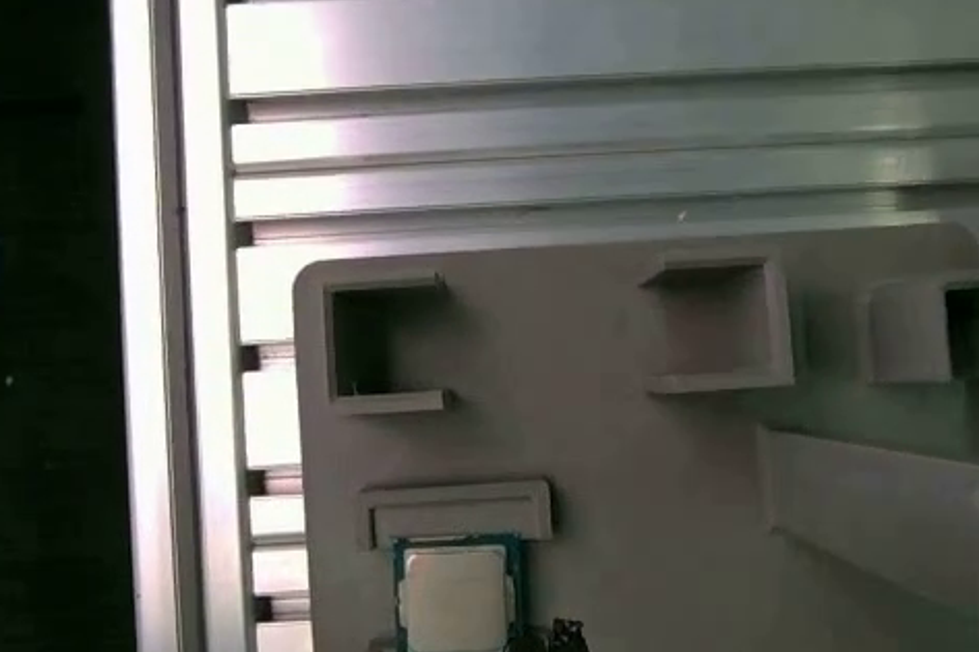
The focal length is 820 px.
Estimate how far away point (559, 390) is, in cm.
25.6
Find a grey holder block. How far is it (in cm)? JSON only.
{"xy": [940, 328], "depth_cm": 21.8}
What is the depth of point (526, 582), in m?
0.254
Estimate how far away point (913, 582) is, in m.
0.160
